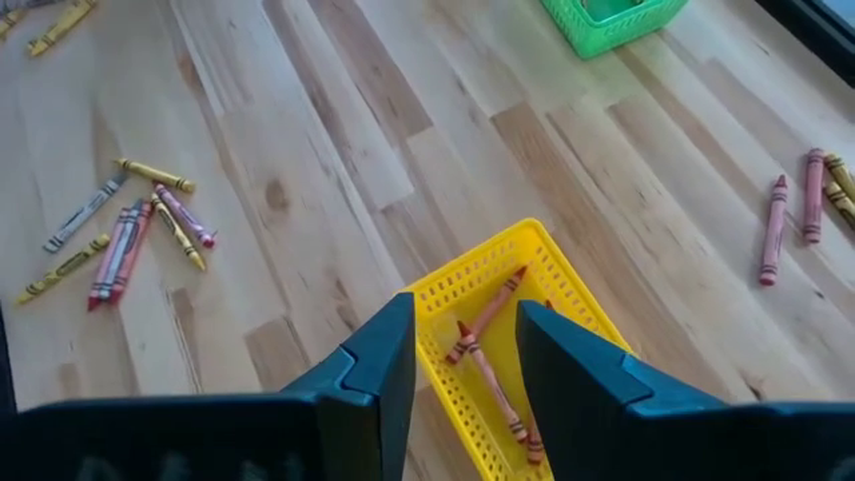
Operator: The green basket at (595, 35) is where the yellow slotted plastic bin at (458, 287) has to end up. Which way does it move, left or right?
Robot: right
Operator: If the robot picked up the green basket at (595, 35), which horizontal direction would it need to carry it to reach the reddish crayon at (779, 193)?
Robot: right
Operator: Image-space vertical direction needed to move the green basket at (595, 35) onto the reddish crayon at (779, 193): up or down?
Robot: down
